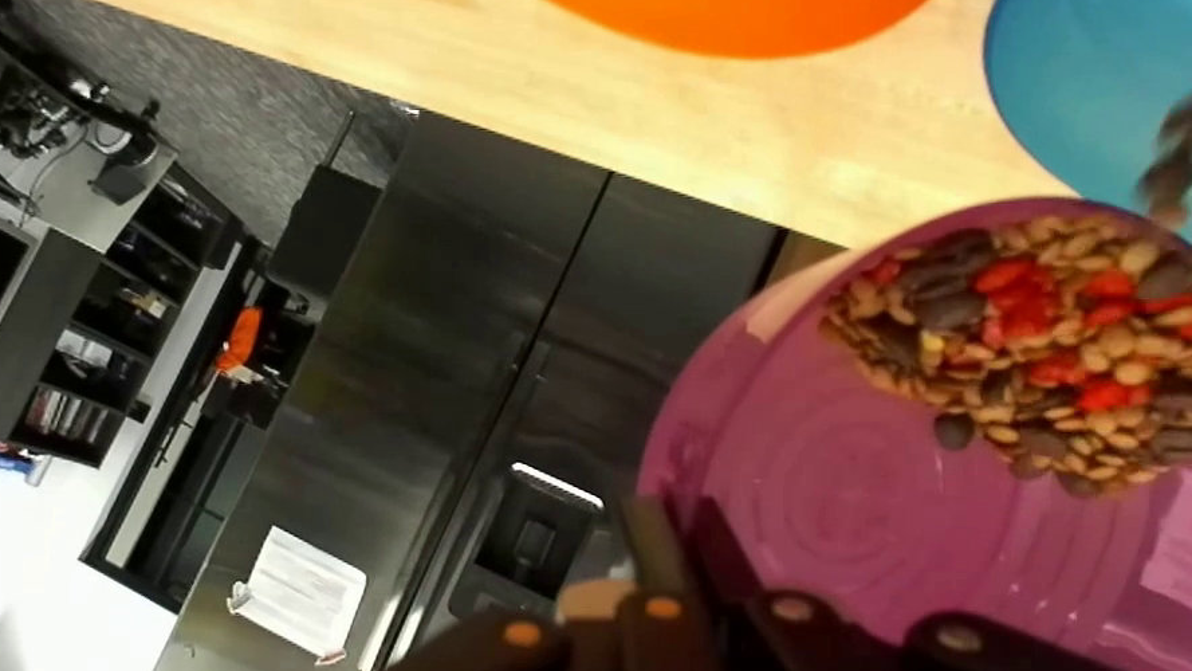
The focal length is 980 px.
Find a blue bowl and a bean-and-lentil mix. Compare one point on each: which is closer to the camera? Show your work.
Blue bowl: pixel (1112, 42), depth: about 20.0 cm
Bean-and-lentil mix: pixel (1069, 334), depth: about 17.9 cm
Depths: 17.9 < 20.0
Answer: bean-and-lentil mix
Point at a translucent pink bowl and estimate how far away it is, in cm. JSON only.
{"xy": [897, 525], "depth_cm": 20.0}
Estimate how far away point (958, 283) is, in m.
0.18
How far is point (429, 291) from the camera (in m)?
2.37
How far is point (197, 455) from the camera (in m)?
6.63
